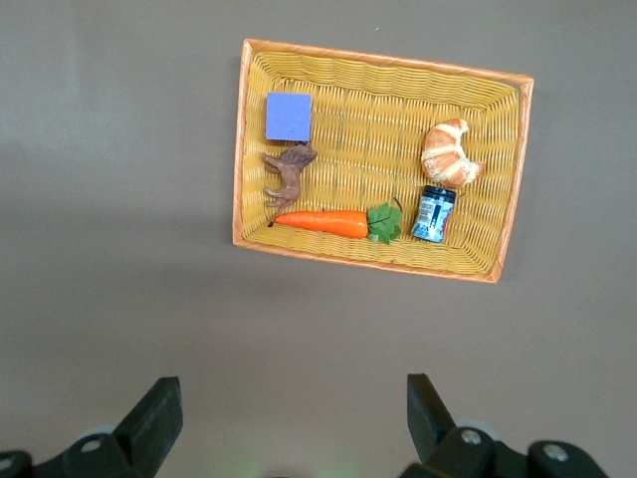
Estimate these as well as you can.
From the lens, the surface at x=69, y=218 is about 24.6 inches away.
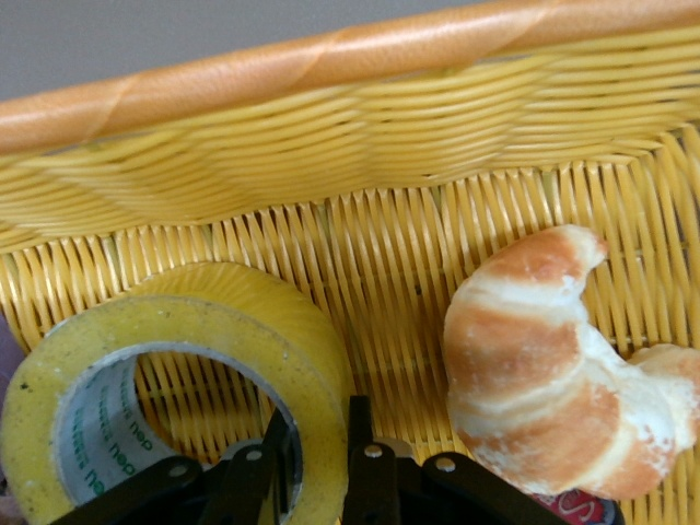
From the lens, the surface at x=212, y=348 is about 4.7 inches away.
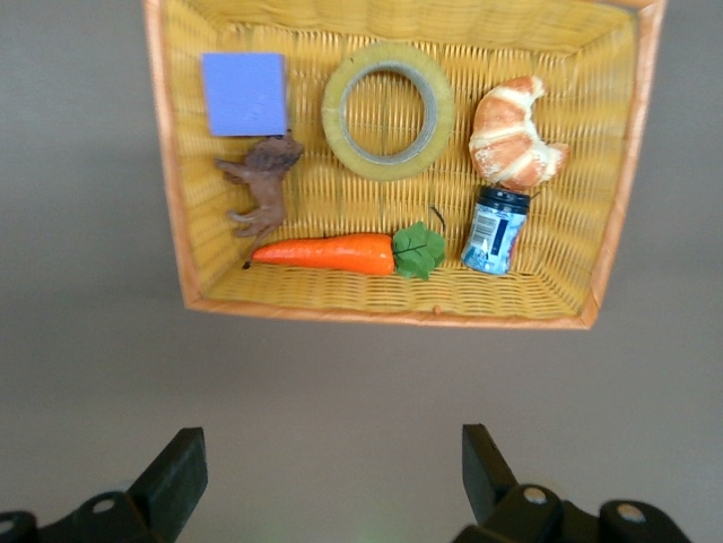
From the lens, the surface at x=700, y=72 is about 16.0 inches away.
